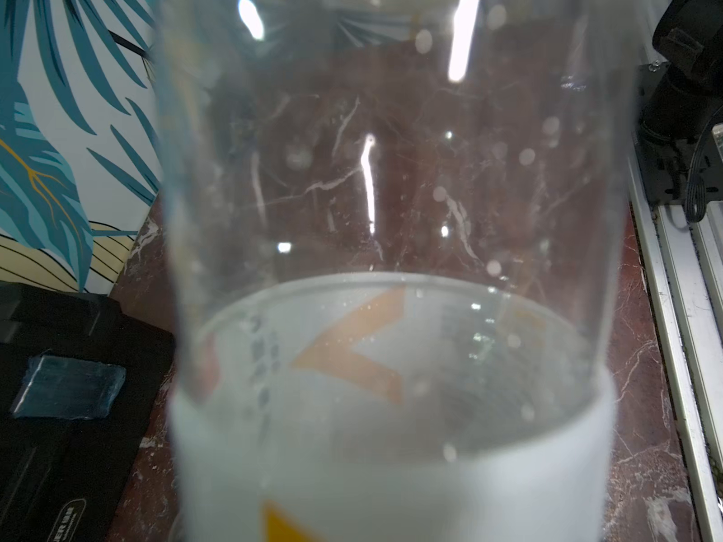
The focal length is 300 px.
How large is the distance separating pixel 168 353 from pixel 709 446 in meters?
0.567

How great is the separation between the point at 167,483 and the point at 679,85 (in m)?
0.667

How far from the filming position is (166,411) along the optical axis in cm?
39.2

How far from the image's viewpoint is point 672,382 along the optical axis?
253mm

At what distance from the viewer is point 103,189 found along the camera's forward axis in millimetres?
527

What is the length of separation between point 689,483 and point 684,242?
8.34 inches

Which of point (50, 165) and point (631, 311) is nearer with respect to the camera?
point (631, 311)

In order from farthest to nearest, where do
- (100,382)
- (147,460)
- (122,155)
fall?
(122,155) → (147,460) → (100,382)

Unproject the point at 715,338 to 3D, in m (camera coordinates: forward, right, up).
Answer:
(0.253, 0.327, -0.058)

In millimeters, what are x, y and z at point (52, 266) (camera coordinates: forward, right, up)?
(471, -436, 6)

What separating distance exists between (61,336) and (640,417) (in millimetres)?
524

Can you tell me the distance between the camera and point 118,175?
54.7cm

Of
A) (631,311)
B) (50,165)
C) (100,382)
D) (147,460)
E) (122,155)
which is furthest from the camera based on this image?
(122,155)

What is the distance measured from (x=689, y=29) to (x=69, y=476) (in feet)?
2.220

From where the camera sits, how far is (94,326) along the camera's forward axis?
0.322 meters

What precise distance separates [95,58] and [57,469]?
1.794ft

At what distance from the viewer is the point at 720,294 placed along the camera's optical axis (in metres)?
0.261

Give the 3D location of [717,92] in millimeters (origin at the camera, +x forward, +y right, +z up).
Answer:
(252, 329, 155)

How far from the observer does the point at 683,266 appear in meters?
0.281

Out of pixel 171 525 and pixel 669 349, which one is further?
pixel 171 525

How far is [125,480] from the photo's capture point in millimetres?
366

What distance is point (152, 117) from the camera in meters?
0.598

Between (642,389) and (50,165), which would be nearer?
(642,389)
